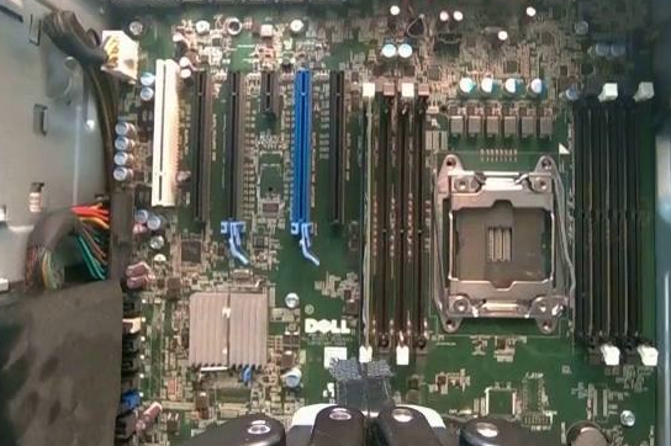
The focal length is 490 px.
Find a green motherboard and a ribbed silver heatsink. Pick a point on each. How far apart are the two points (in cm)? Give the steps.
Green motherboard: pixel (315, 293), depth ≈ 28.7 cm
Ribbed silver heatsink: pixel (227, 329), depth ≈ 28.2 cm
Offset across the image ≈ 5.4 cm
Depth offset = 28.7 − 28.2 = 0.5 cm
Straight-line distance = √(offset across the image² + depth offset²) = √(5.4² + 0.5²) = 5.4 cm
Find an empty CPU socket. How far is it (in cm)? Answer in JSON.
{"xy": [498, 243], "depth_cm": 28.3}
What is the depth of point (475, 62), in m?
0.290
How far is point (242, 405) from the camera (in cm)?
28.6
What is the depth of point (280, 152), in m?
0.292
